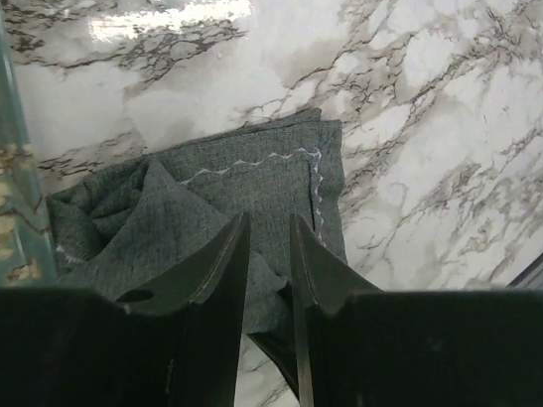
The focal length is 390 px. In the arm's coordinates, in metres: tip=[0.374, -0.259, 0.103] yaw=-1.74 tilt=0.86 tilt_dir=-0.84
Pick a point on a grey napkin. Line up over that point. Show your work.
Grey napkin: at (140, 213)
Going straight down, the gripper lands at: (187, 180)
Error right in the picture ≈ -0.030 m
Error up in the picture ≈ -0.009 m
Picture right, in the arm's axes = (cos(yaw), sin(yaw)) = (cos(-1.74), sin(-1.74)) = (-0.168, -0.986)
Picture up, in the arm's axes = (-sin(yaw), cos(yaw)) = (0.986, -0.168)
Move = error right × picture right + error up × picture up = -0.030 × (-0.168, -0.986) + (-0.009) × (0.986, -0.168) = (-0.004, 0.031) m
New position = tip + move = (0.374, -0.259) + (-0.004, 0.031) = (0.370, -0.228) m
Length of the move = √((-0.004)² + 0.031²) = 0.031 m
Lined up to begin with (within 0.02 m)? 0.031 ≥ 0.02, so no
